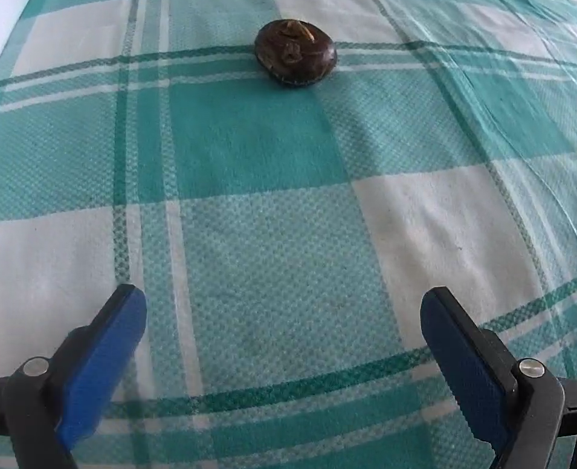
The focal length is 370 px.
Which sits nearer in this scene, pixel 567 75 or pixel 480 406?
pixel 480 406

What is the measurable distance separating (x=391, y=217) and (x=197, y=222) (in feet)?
0.262

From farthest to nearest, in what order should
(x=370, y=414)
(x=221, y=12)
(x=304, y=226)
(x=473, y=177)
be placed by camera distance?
1. (x=221, y=12)
2. (x=473, y=177)
3. (x=304, y=226)
4. (x=370, y=414)

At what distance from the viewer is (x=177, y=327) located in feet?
0.409

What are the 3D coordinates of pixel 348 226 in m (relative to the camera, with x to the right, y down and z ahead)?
(0.024, -0.003, 0.150)

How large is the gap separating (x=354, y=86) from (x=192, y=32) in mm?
102

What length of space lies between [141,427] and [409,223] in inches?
5.13

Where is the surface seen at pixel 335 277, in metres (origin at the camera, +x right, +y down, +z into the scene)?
(0.017, 0.016, 0.140)

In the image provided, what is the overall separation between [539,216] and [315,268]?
0.414ft

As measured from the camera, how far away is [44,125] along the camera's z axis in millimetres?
152

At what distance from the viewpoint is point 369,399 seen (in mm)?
121

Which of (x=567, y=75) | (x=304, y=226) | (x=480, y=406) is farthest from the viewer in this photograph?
(x=567, y=75)

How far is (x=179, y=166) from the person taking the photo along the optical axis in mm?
152

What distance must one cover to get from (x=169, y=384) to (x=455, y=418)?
10.4cm

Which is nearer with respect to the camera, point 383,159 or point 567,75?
point 383,159

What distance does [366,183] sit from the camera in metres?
0.160

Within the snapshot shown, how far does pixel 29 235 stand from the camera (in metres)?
0.129

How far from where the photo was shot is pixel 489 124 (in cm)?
19.0

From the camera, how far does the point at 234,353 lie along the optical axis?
124mm

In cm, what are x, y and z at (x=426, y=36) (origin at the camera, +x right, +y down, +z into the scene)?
(9.8, -13.6, 22.2)

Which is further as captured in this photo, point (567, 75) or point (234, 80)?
point (567, 75)

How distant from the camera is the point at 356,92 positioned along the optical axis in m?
0.183
